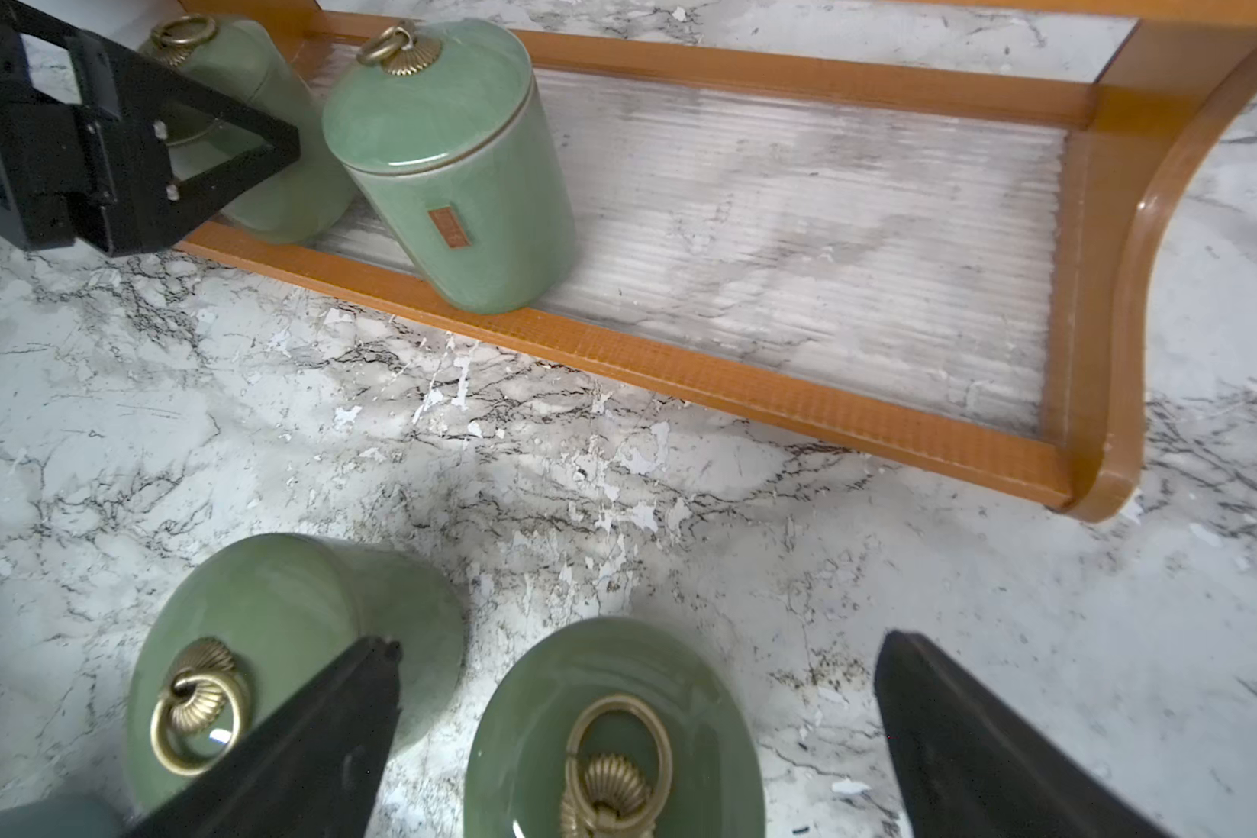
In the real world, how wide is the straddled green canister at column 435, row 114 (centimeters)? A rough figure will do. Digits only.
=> 7
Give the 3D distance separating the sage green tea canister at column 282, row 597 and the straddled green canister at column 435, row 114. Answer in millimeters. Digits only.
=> 148
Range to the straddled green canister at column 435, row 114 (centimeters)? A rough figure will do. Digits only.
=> 17
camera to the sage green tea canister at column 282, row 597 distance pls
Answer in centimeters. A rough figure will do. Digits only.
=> 15
